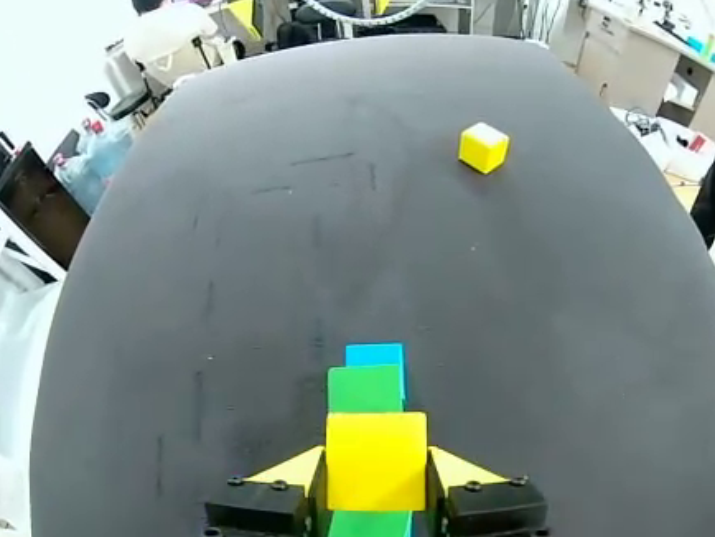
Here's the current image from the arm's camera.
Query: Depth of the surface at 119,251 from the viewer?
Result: 29.5 cm
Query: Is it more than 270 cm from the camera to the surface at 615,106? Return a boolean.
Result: False
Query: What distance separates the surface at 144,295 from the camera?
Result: 25.7 cm
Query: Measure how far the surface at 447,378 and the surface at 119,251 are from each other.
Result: 32.6 cm
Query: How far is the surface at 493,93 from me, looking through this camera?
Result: 37.1 cm
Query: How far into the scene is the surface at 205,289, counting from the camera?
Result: 25.1 cm
